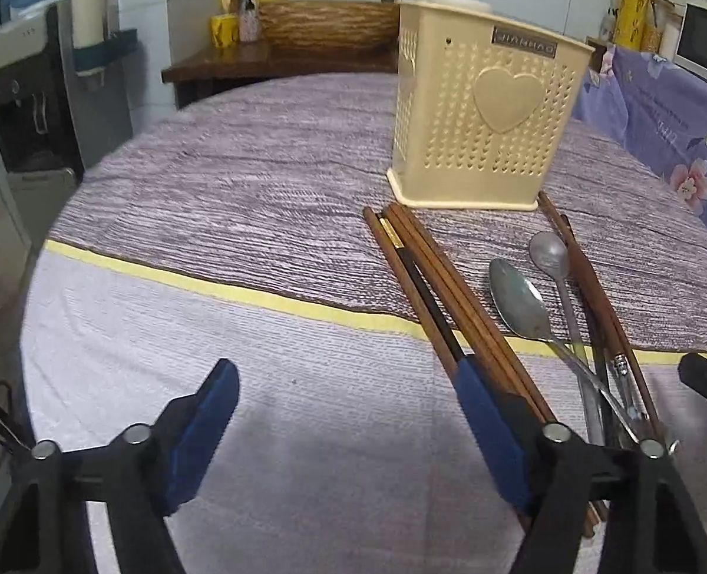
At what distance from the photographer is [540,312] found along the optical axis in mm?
191

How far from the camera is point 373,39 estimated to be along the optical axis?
2.291ft

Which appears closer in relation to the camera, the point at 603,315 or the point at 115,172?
the point at 603,315

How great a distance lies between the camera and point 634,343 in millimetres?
189

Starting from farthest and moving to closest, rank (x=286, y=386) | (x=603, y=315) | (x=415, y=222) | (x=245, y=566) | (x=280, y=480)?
(x=415, y=222)
(x=603, y=315)
(x=286, y=386)
(x=280, y=480)
(x=245, y=566)

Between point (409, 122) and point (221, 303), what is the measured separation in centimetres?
17.4

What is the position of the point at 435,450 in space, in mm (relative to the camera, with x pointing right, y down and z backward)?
(36, 73, -146)

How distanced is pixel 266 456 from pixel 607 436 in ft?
0.56

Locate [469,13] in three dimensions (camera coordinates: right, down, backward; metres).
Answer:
(0.071, -0.163, -0.163)

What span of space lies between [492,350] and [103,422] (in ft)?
0.67

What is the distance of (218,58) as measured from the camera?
72.6cm

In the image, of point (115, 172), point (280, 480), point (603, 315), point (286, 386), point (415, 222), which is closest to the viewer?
point (280, 480)

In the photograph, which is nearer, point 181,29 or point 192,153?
point 192,153

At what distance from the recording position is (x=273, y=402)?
15.8cm

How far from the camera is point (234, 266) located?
21.6 cm

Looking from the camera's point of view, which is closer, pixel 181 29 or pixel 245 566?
pixel 245 566

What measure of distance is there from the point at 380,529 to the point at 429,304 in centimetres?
12.3

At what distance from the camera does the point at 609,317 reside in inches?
7.43

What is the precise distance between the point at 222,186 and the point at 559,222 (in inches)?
11.22

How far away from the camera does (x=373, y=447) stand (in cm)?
14.7

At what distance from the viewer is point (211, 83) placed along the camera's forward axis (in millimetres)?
725

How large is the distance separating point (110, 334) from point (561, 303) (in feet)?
0.91

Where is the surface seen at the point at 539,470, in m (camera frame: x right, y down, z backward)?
(0.042, 0.042, -0.066)
